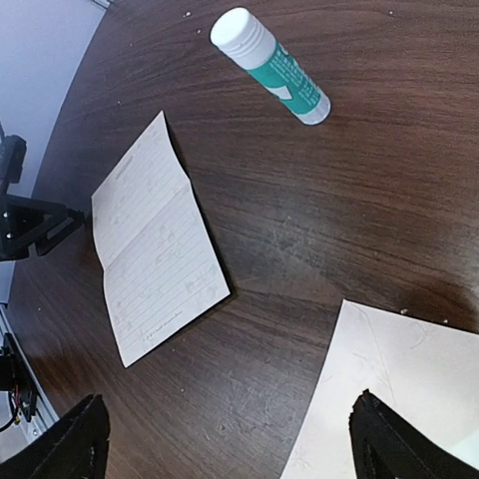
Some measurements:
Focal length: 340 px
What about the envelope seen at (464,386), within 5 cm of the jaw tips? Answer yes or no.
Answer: No.
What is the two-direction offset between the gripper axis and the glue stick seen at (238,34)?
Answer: 0.4 cm to the right, 11.7 cm up.
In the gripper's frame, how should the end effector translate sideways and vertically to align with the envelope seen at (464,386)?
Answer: 10.8 cm to the right, 2.3 cm down.
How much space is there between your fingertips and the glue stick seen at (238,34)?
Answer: 15.2 cm.
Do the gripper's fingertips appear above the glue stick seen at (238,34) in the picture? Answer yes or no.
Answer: No.
